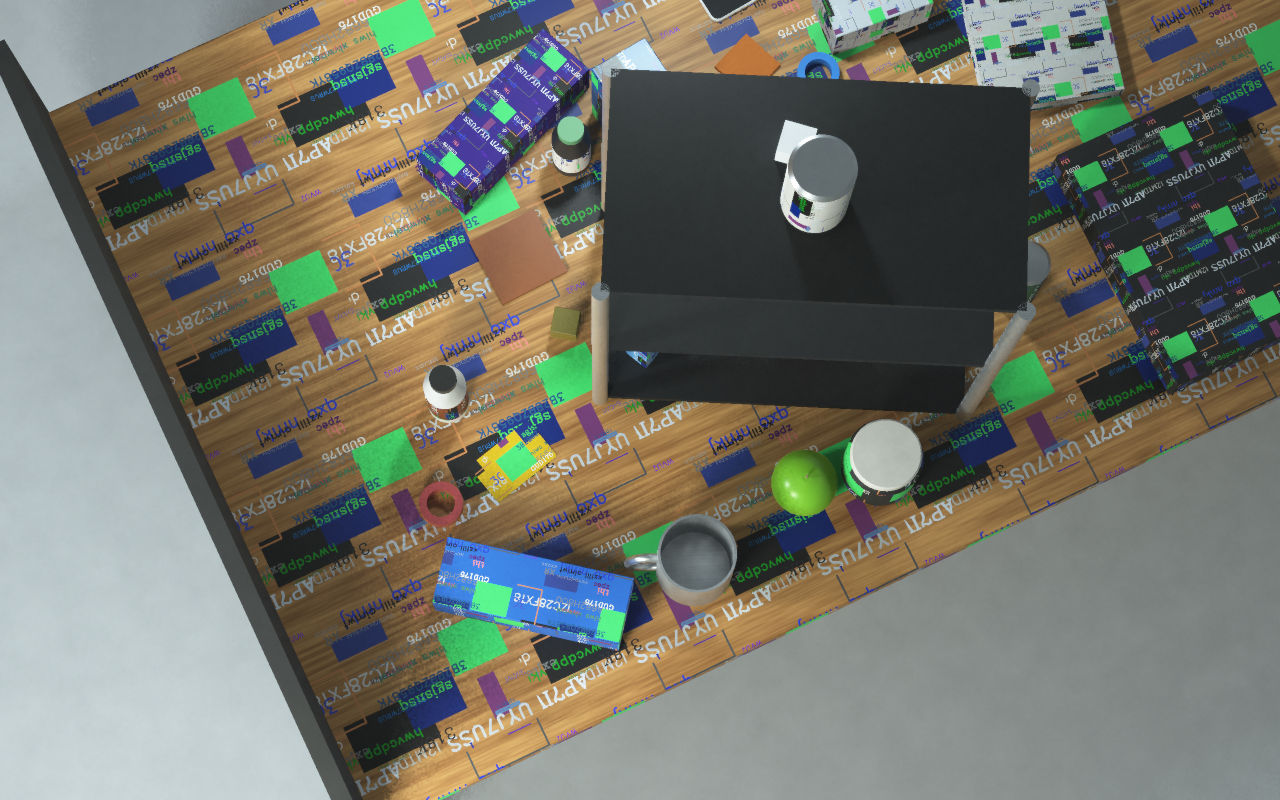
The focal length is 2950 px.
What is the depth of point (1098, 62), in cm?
343.0
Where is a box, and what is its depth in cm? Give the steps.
Pixel: (533, 593)
Opposite edges: (439, 573), (626, 614)
Size in pixels = sqrt((626 - 439)^2 + (614 - 573)^2) = 191 px
Physical size ≈ 21.1 cm
Depth = focal length * physical size / size in pixels = 2950 * 21.1 / 191 = 325.9 cm
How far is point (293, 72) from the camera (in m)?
3.442
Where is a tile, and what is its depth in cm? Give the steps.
Pixel: (518, 256)
Opposite edges: (487, 273), (549, 239)
Size in pixels = sqrt((549 - 487)^2 + (273 - 239)^2) = 71 px
Physical size ≈ 8.2 cm
Depth = focal length * physical size / size in pixels = 2950 * 8.2 / 71 = 340.7 cm
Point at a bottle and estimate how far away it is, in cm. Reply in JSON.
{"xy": [446, 393], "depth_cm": 324.5}
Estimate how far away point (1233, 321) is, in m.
3.342
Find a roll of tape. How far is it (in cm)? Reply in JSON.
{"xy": [430, 493], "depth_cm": 332.5}
